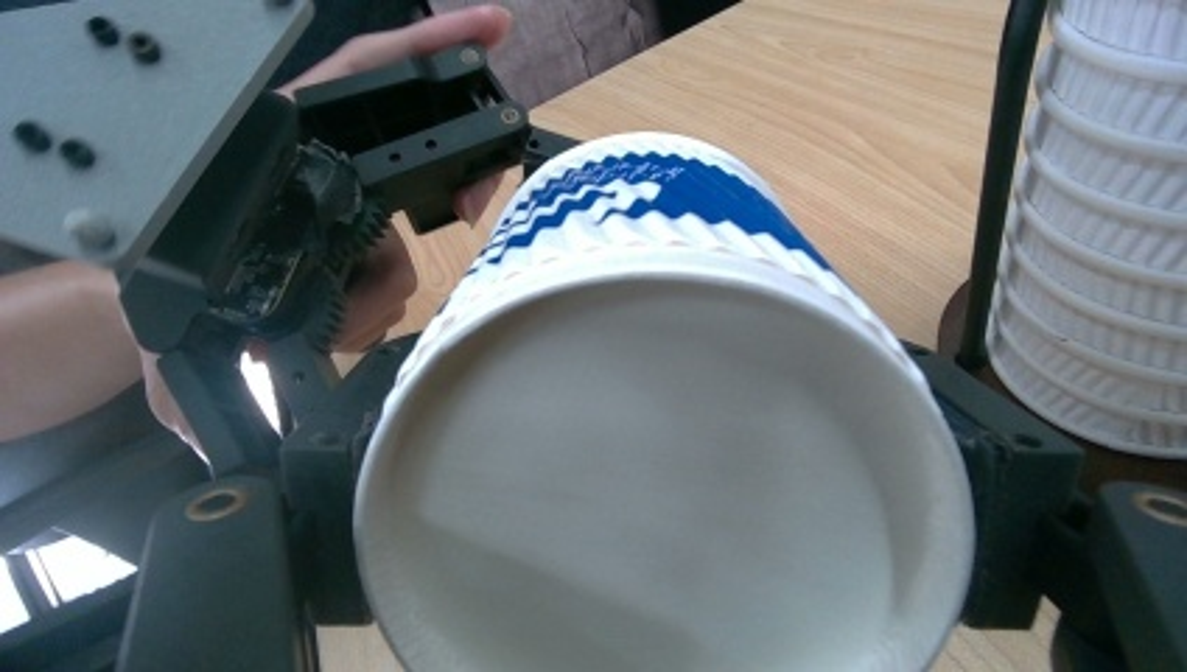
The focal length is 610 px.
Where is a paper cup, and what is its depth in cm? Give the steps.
Location: (664, 485)
Endpoints: (387, 403), (933, 403)
Size in pixels = 933 - 387 = 546 px
Actual size ≈ 5.1 cm
Depth = focal length * actual size / size in pixels = 610 * 5.1 / 546 = 5.7 cm
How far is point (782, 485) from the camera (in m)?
0.061
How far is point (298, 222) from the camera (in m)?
0.144
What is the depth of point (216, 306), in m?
0.140
